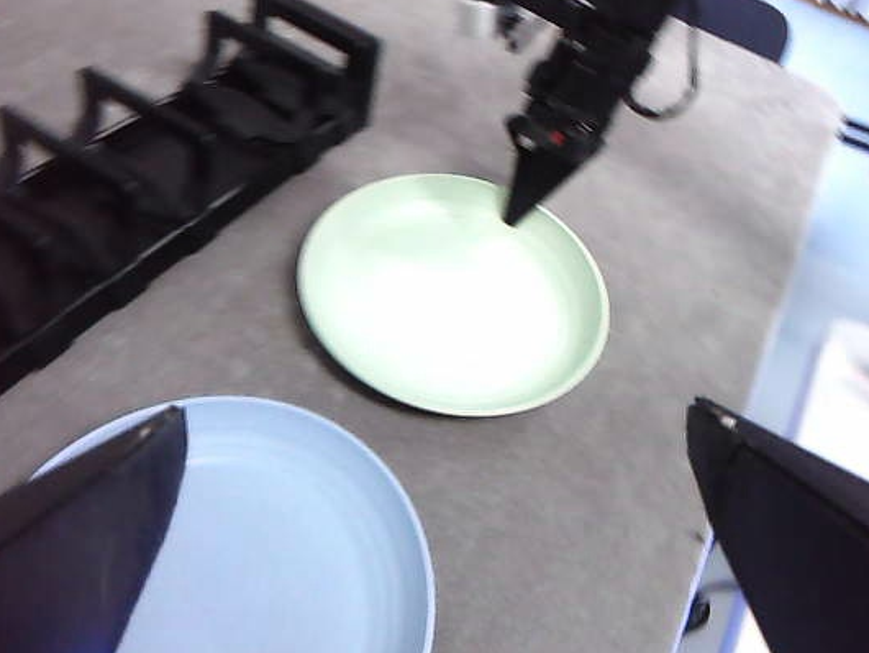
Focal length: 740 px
[request] What is the remaining forward travel for the fingers to reach the blue plate @ (271, 540), in cm? No need to be exact.
[reply] 18
[request] What is the remaining forward travel for the fingers to reach the green plate @ (450, 292), in cm? No need to be exact.
[reply] 36
[request] What is the remaining forward travel for the fingers to reach the plate rack @ (117, 186), in cm? No need to be exact.
[reply] 29
